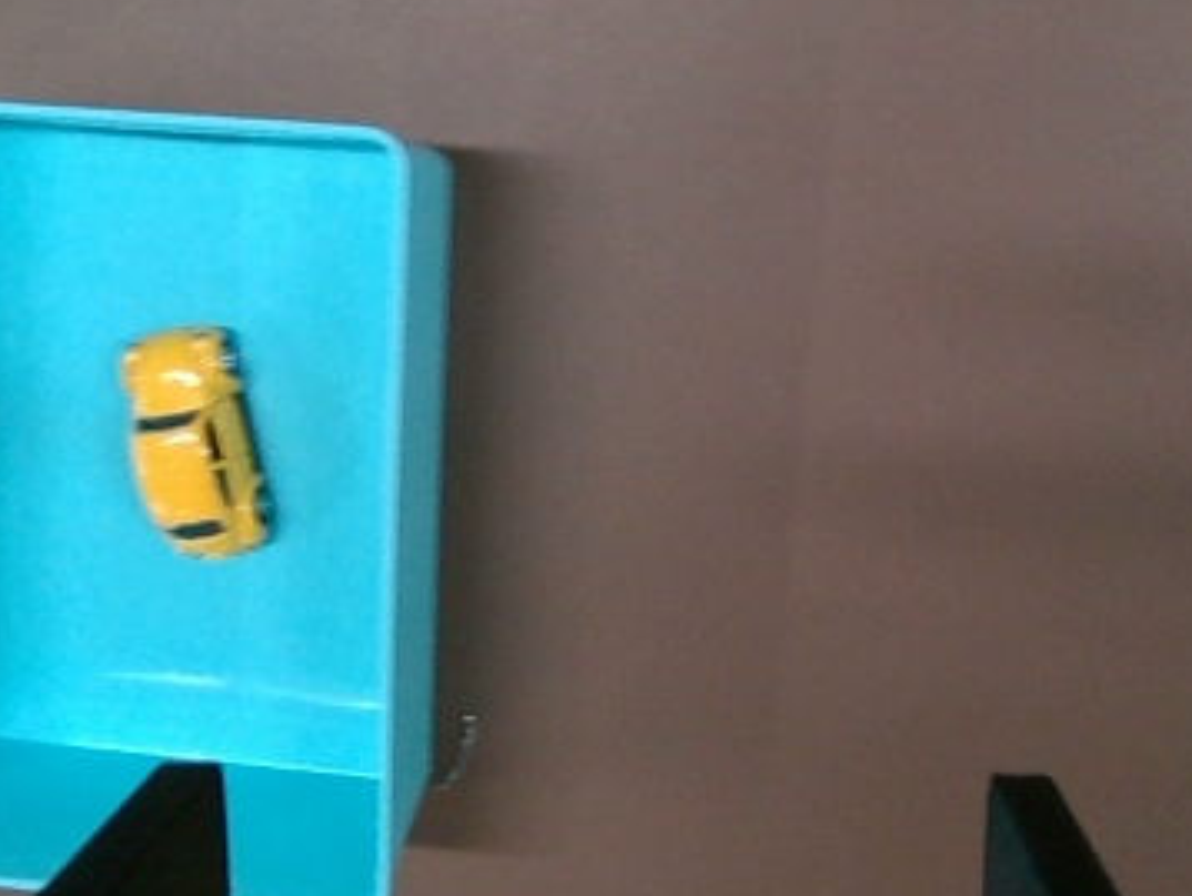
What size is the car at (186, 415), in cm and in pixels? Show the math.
True size ≈ 10.4 cm
Endpoints: (167, 330), (218, 557)
Size in the image = √((218 - 167)² + (557 - 330)²) = 233 px
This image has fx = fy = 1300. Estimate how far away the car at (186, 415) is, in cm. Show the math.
Depth = focal length · true size / size in the image = 1300 · 10.4 / 233 = 58.0 cm
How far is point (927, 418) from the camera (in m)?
0.567
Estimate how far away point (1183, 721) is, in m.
0.584
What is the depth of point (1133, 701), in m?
0.584
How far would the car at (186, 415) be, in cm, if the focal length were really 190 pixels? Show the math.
Depth = focal length · true size / size in the image = 190 · 10.4 / 233 = 8.5 cm
